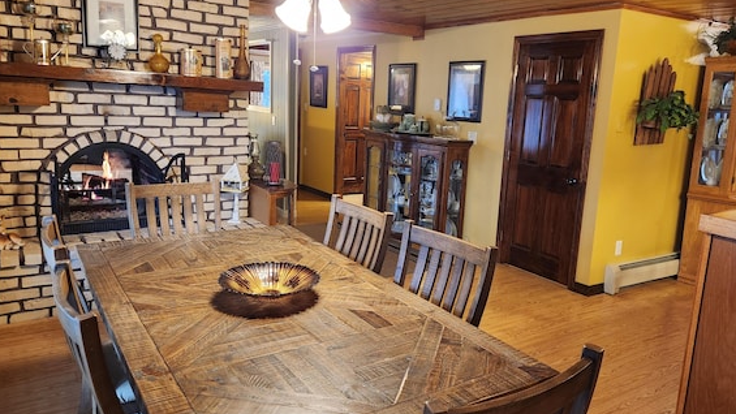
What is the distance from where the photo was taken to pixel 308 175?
8.16m

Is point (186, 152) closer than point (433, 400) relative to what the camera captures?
No

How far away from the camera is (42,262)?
3.55 metres

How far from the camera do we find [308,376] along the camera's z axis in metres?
1.41

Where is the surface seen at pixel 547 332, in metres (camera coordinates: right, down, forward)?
(1.15, 0.80, 3.61)

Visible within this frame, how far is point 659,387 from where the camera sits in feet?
9.74

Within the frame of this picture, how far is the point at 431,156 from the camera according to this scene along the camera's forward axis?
5136 millimetres

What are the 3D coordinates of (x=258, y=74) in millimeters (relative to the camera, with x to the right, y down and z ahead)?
(-1592, -1929, 8377)

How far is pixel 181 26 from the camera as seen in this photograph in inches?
156

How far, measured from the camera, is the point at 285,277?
2152 millimetres

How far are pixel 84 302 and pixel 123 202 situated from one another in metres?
2.47

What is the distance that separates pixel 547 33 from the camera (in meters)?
4.46

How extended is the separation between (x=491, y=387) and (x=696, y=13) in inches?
160

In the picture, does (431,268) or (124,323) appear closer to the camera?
(124,323)

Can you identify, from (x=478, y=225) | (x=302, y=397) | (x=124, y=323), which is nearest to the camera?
(x=302, y=397)

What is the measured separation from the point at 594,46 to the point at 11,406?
13.6 ft

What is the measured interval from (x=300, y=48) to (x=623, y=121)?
4.66 meters

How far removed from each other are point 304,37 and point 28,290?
492 cm

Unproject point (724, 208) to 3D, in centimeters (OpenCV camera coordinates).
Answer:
(289, 2, 455)

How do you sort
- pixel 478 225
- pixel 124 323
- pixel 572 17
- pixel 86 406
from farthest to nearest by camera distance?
pixel 478 225, pixel 572 17, pixel 86 406, pixel 124 323

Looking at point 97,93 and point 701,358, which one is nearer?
point 701,358

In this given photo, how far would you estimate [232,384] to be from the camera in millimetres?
1361

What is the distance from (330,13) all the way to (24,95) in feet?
7.26
